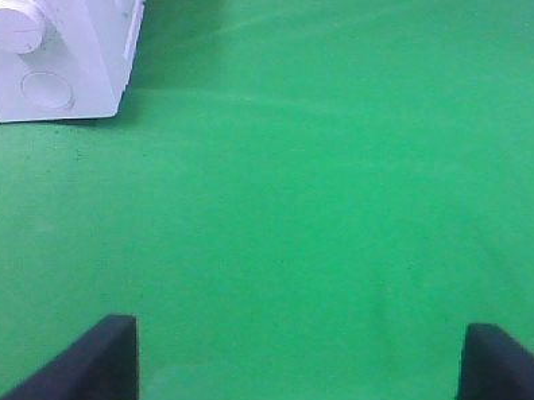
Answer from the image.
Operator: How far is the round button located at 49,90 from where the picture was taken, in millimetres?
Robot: 498 millimetres
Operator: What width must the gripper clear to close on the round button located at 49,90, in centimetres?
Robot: 3.4 centimetres
